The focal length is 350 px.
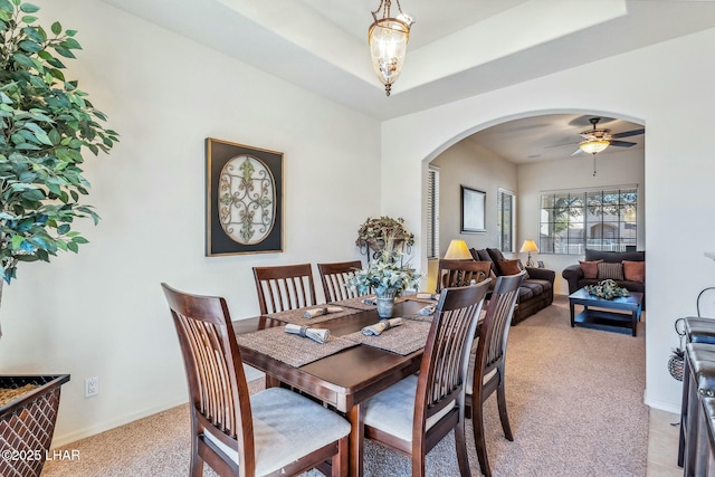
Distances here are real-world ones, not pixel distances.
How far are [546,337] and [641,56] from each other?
302 cm

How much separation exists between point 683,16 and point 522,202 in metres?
5.74

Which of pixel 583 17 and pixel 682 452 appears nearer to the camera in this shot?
pixel 682 452

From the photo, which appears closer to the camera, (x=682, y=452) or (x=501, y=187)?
(x=682, y=452)

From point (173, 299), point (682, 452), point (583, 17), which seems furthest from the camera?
point (583, 17)

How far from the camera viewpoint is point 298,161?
3.41m

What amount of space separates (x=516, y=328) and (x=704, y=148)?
284 centimetres

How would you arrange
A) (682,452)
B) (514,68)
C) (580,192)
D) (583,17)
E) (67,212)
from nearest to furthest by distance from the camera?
1. (67,212)
2. (682,452)
3. (583,17)
4. (514,68)
5. (580,192)

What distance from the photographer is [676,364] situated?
2367mm

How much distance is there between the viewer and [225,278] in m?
2.86

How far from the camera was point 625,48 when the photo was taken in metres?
2.68

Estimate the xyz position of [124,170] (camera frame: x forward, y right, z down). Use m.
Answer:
(2.30, -1.52, -0.45)

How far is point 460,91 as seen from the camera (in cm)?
343

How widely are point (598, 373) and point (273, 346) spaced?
3.10m

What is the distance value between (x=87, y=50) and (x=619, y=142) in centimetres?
576

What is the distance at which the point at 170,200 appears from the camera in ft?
8.30

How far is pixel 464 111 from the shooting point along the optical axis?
366 centimetres

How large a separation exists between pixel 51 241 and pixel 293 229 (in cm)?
201

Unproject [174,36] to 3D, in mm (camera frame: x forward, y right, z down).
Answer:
(2535, -1314, -1454)

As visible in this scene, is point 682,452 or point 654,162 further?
point 654,162

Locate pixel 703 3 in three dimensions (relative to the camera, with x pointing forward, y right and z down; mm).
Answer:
(2184, 2142, -1453)

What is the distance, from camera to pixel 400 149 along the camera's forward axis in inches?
166

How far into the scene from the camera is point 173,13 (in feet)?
7.55
